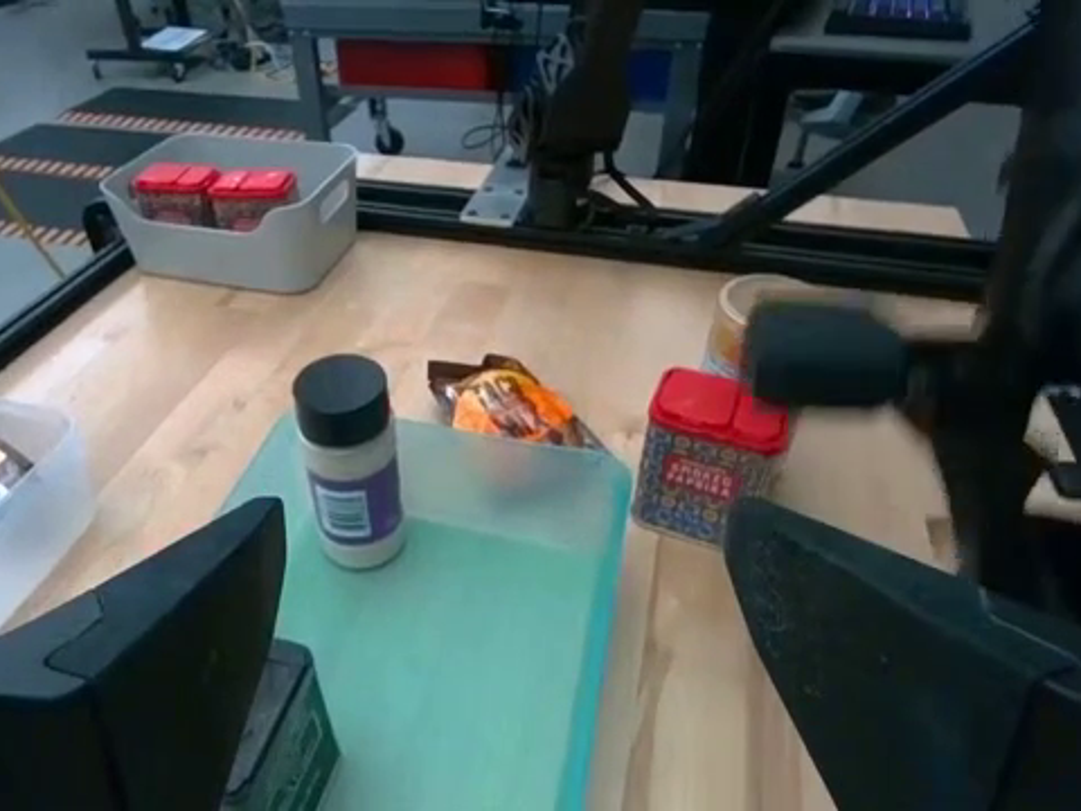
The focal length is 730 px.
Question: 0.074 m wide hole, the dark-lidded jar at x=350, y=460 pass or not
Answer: Yes.

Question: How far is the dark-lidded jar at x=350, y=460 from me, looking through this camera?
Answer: Estimated at 34.2 cm.

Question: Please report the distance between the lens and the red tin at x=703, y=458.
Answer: 36.3 cm or so.

